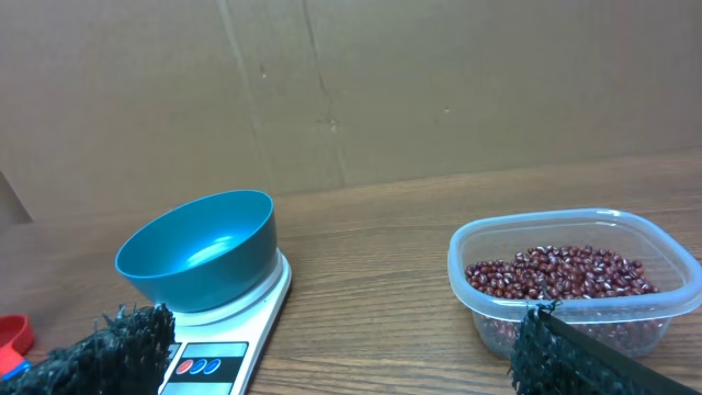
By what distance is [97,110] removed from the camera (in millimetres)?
696

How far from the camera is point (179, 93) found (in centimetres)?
64.5

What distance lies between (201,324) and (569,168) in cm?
54.4

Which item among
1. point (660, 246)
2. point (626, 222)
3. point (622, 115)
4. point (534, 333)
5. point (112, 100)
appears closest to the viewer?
point (534, 333)

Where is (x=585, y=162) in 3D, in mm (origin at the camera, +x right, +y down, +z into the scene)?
(366, -51, 545)

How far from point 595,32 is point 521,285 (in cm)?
40.7

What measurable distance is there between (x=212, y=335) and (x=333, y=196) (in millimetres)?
334

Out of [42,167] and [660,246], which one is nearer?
[660,246]

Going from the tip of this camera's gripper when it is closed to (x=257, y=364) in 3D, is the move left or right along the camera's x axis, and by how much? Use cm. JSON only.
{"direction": "left", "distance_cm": 8.4}

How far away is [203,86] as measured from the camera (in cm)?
63.0

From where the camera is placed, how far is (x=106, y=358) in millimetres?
69

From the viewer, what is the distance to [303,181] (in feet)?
2.205

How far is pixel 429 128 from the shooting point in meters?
0.584

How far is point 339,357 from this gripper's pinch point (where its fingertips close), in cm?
24.7

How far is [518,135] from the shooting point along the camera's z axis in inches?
22.06

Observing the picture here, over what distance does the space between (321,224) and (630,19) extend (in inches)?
19.84

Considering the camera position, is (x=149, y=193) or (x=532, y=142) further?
(x=149, y=193)

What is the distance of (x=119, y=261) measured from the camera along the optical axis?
34.6cm

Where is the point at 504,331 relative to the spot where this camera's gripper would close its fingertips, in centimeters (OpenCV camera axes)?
(11.2, 6.3, 16.0)

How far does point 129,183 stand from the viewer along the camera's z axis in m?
0.760

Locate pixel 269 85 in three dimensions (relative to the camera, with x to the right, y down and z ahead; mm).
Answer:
(-134, -189, 606)

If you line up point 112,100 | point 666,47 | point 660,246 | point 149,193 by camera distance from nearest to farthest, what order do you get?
1. point 660,246
2. point 666,47
3. point 112,100
4. point 149,193

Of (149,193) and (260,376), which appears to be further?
(149,193)

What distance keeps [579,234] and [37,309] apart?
2.225ft

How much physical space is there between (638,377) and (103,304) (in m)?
0.573

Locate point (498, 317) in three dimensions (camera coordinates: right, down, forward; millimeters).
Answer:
(101, 82, 239)

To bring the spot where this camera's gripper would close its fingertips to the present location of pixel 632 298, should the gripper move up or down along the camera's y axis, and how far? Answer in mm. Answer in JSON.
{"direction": "down", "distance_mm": 29}
